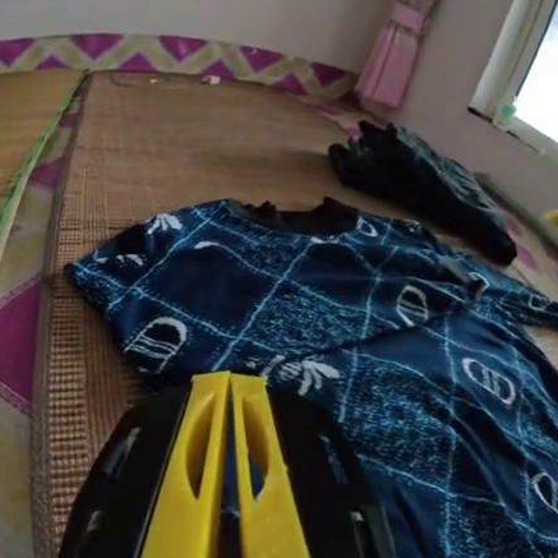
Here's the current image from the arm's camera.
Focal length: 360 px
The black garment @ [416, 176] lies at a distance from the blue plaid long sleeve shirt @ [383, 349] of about 0.532 m.
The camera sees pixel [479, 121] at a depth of 1.649 m.
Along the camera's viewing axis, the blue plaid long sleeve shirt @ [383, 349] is 0.419 m out.
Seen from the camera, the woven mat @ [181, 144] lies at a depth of 0.818 m.
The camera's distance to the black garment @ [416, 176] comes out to 0.801 m.
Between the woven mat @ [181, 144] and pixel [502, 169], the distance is 1.537 m.
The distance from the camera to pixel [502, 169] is 1.594 m.
